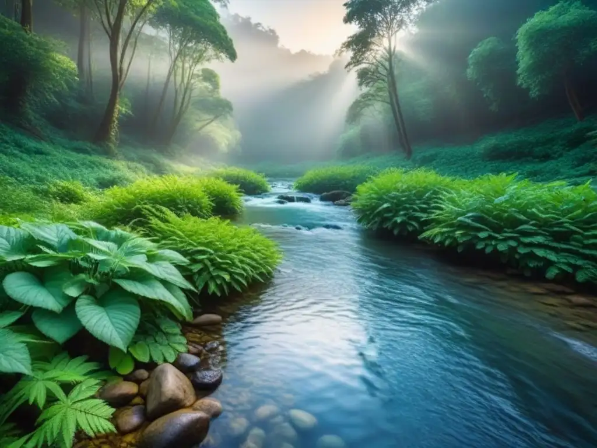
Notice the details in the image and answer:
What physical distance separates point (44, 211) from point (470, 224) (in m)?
7.88

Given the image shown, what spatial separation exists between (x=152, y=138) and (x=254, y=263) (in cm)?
2700

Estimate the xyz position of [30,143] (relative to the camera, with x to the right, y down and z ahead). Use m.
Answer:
(-10.15, -3.04, 12.16)

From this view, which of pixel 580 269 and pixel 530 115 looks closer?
pixel 580 269

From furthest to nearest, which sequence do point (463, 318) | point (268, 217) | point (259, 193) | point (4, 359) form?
point (259, 193), point (268, 217), point (463, 318), point (4, 359)

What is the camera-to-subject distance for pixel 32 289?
211 cm

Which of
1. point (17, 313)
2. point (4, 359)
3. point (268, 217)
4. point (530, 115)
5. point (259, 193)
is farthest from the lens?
point (530, 115)

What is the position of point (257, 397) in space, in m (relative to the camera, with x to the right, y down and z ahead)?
(-0.31, 1.29, 2.39)

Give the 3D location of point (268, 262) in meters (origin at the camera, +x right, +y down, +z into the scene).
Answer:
(-0.47, 0.60, 5.05)

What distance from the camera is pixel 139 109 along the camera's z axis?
92.1 feet

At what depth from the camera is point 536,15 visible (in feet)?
52.1

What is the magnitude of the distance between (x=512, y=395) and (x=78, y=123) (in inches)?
978

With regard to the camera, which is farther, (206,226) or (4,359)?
(206,226)

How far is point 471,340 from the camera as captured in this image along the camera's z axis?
3283mm

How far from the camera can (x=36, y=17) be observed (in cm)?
2630

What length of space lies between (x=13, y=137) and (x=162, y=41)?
19.5m

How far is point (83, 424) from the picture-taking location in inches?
66.2

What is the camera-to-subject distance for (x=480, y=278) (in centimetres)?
504

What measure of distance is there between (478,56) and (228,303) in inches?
955

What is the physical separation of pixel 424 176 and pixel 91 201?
8633mm

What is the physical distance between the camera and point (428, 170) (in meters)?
18.0

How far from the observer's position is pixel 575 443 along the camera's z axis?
2.04 meters

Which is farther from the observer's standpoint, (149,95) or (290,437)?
(149,95)
